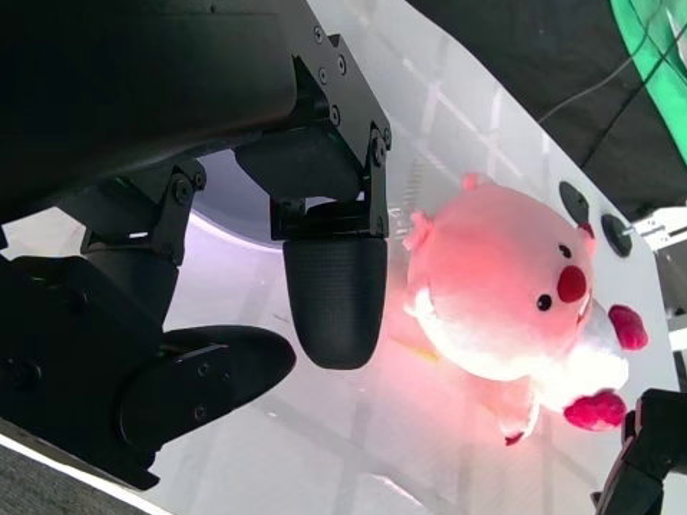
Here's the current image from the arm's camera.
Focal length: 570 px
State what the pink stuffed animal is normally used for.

It is normally used for play, cuddling or decoration.

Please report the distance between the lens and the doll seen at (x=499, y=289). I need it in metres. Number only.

0.324

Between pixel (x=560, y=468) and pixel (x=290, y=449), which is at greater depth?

pixel (x=560, y=468)

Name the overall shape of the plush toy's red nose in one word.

Round

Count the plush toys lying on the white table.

One plush toy

